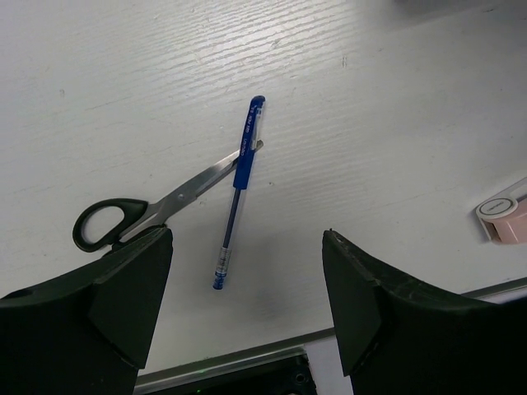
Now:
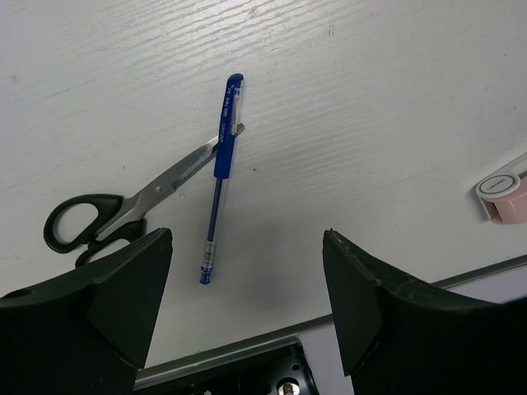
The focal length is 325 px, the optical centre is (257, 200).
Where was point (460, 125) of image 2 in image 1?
[461, 150]
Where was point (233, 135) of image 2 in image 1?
[253, 150]
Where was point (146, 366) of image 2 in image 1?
[152, 369]
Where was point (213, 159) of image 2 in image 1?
[233, 171]
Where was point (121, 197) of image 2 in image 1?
[146, 203]
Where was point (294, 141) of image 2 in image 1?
[308, 158]
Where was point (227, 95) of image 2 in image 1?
[250, 114]
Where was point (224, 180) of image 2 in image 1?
[242, 191]
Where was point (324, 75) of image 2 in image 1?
[337, 100]
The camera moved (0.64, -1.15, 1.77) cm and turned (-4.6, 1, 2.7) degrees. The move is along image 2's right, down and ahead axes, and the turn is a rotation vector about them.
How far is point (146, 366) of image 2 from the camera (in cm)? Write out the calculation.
In image 1: (152, 369)
Lens distortion: small
Without the rotation = (152, 369) rotated by (4.6, -1, -2.7) degrees = (157, 343)
Parallax in y = 343 - 366 = -23 px
Pixels from centre = 343 - 200 = 143 px
Depth = (focal length × move down - pixels from centre × move ahead) / parallax = (325 × (-1.15) - 143 × 1.77) / (-23) = (-373.75 - 253.11) / (-23) = -626.86 / (-23) = 27.3 cm
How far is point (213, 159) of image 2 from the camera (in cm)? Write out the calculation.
In image 1: (233, 171)
Lens distortion: small
Without the rotation = (233, 171) rotated by (4.6, -1, -2.7) degrees = (225, 146)
Parallax in y = 146 - 159 = -13 px
Pixels from centre = 146 - 200 = -54 px
Depth = (focal length × move down - pixels from centre × move ahead) / parallax = (325 × (-1.15) - (-54) × 1.77) / (-13) = (-373.75 - (-95.58)) / (-13) = -278.17 / (-13) = 21.4 cm
